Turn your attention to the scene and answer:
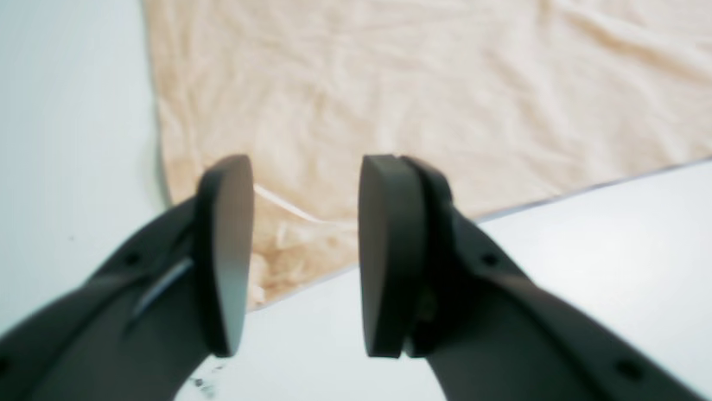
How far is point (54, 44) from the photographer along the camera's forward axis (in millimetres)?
344

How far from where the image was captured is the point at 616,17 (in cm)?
32.7

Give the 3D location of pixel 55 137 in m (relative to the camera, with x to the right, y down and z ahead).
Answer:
(-0.200, -0.042, 0.299)

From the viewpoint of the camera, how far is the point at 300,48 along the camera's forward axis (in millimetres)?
323

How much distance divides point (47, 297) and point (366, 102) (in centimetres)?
21.7

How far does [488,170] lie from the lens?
0.890 feet

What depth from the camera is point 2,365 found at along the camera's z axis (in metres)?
0.057

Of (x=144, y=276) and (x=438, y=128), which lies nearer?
(x=144, y=276)

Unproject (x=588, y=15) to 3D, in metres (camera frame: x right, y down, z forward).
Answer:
(0.154, -0.122, 0.329)

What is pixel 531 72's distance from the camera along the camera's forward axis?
307 millimetres

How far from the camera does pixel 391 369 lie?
0.217 metres

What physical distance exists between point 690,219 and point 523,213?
0.265 ft

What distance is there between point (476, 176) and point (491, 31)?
0.116 metres

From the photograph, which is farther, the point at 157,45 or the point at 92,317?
the point at 157,45

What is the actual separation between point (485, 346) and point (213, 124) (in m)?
0.250

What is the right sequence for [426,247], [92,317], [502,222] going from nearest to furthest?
[92,317], [426,247], [502,222]

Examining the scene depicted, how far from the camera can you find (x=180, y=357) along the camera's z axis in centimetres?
8.7

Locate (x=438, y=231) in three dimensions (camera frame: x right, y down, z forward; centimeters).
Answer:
(1.5, 0.6, 9.0)

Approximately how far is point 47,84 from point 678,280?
1.333 feet

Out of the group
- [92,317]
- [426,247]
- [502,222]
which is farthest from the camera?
[502,222]

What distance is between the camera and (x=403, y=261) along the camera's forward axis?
0.284ft

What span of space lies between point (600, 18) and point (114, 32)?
344mm
